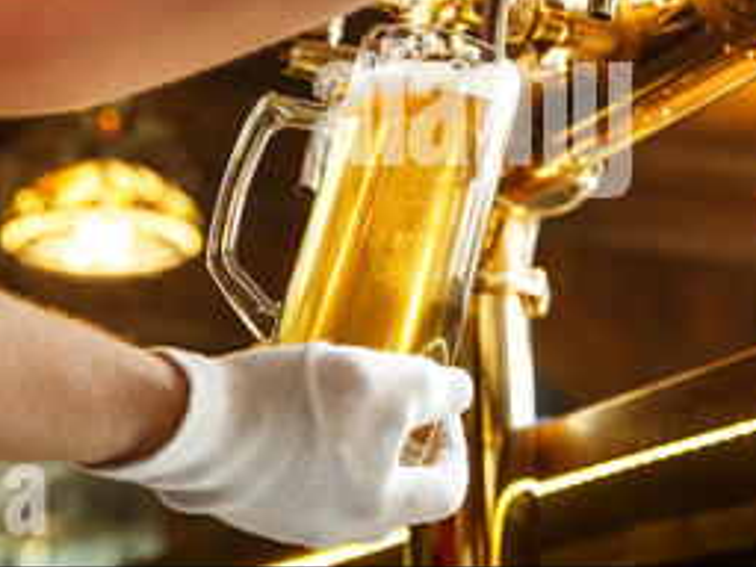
Can you tell how far the beer glass is from the camera? I need it in inches. Just the number.
45.7
distance from camera to the white glove near (311, 441)? I need it in inches. Just the number.
41.3
